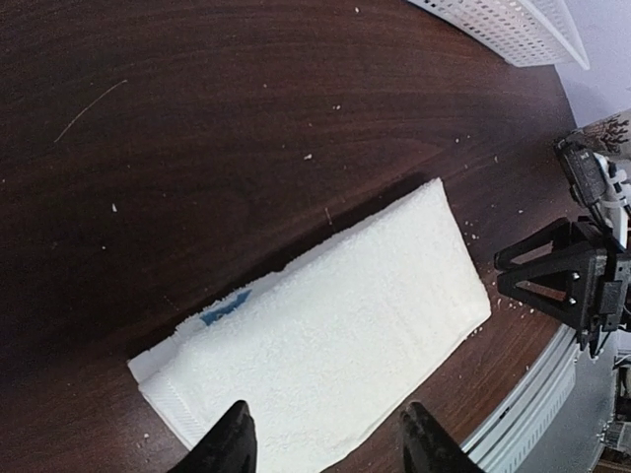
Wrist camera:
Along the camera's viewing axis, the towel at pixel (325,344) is 19.8 centimeters out.
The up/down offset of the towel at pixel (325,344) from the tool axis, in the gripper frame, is 5.0 centimeters down.
